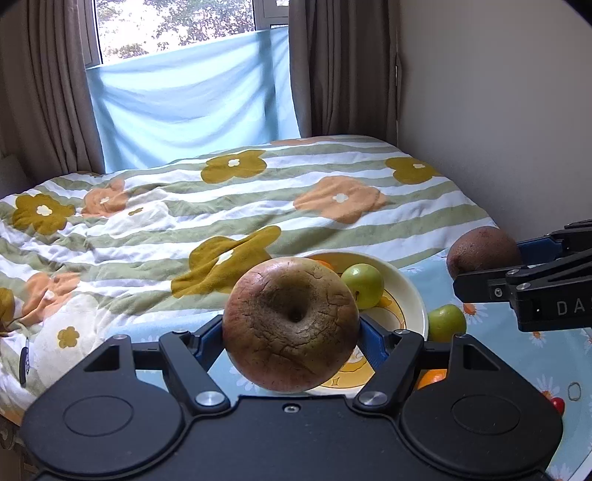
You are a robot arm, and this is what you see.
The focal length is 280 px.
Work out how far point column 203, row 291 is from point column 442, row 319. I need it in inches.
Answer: It's about 19.4 in.
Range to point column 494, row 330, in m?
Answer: It's roughly 0.289 m from the lens.
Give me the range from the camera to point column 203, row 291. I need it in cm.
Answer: Depth: 59.9 cm.
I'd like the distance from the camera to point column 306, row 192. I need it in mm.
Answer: Roughly 898 mm.
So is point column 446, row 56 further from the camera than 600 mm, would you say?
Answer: yep
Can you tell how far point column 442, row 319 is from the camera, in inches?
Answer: It's about 10.5 in away.
